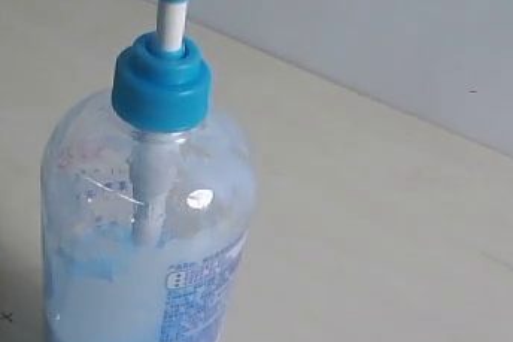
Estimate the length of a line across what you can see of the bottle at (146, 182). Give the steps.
Physical span ≈ 8.2 cm
Opposite edges: (41, 182), (254, 182)
Span in the image = 254 − 41 = 213 px
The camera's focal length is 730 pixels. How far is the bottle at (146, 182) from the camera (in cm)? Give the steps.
Distance from the camera = focal length × physical span ÷ span in the image = 730 × 8.2 ÷ 213 = 28.1 cm
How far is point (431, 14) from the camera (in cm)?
58.9
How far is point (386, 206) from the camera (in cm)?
55.7
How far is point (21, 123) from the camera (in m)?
0.552
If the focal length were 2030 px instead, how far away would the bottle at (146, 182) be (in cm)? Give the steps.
Distance from the camera = focal length × physical span ÷ span in the image = 2030 × 8.2 ÷ 213 = 78.2 cm
